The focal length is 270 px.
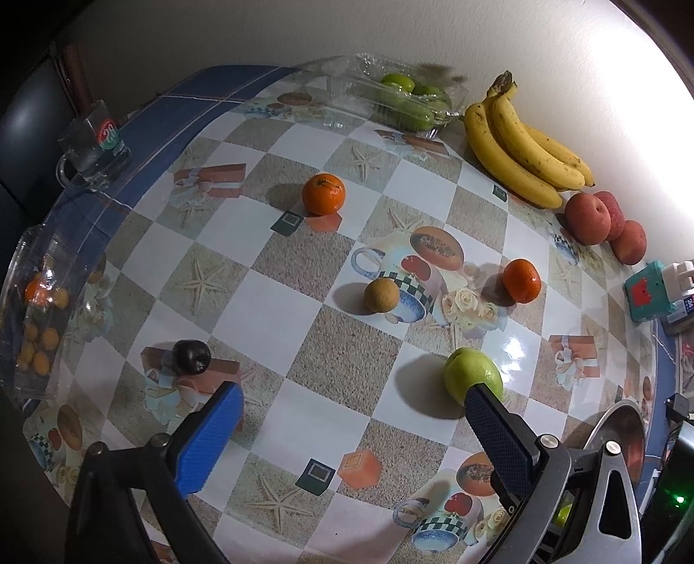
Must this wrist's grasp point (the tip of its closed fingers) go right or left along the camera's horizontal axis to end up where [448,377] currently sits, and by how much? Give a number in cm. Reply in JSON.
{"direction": "right", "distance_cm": 6.7}

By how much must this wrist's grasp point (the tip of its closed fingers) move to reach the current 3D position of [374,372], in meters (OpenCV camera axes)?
(0.017, 0.013, 0.057)

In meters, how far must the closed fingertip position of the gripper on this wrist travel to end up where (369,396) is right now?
0.060

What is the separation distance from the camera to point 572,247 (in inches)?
10.05

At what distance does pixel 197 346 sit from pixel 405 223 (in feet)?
0.651

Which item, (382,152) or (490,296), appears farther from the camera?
(382,152)

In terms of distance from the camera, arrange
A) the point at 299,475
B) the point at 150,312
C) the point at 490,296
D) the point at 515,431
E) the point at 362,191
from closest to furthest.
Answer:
1. the point at 515,431
2. the point at 299,475
3. the point at 150,312
4. the point at 490,296
5. the point at 362,191

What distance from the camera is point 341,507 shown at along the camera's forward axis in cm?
15.0

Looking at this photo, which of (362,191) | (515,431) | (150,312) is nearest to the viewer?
(515,431)

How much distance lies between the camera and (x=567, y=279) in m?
0.237

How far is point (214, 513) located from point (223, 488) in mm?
27

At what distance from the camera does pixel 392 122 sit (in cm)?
28.5

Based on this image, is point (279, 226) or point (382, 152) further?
point (382, 152)

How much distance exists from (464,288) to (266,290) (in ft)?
0.542

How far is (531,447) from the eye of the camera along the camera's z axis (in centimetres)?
6.2

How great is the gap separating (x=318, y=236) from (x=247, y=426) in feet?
0.521

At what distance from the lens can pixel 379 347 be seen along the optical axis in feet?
0.635

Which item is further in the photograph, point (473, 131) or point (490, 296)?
point (473, 131)

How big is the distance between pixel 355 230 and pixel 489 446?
19.1cm

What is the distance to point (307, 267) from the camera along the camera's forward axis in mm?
208

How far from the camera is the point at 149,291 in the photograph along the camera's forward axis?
0.186m

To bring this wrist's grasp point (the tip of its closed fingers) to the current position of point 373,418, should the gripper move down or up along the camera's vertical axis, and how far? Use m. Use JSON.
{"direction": "down", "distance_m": 0.045}

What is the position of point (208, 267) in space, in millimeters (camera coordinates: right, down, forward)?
(-120, -32, 199)

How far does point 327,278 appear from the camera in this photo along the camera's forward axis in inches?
8.13

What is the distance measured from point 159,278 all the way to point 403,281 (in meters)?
0.213

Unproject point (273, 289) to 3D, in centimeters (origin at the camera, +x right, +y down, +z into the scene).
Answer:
(-6.0, -1.2, 19.9)

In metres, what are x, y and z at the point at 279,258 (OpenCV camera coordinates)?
(-0.059, -0.038, 0.208)
